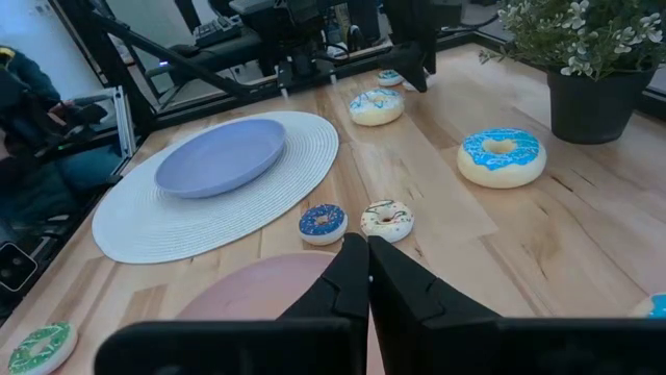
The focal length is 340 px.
In a pixel editor, which arrow, right or left, would you hold to drag a marker placed on the blue-iced donut @ (323, 225) over to the green donut @ (43, 352)?

left

On which side should I place a label so it stays clear of the plant pot @ (593, 105), left or right?

left

Right or left: which direction should I push the plant pot @ (593, 105) to widen its gap from the photo's centre line?

right

Starting at the blue-iced donut @ (323, 225) and applying the offset to the green donut @ (43, 352) twice, on which side of the green donut @ (43, 352) do you land, left or right?

left

Scanning this photo from top to bottom, which do you reach first, the blue-iced donut @ (323, 225) or the green donut @ (43, 352)?

the blue-iced donut

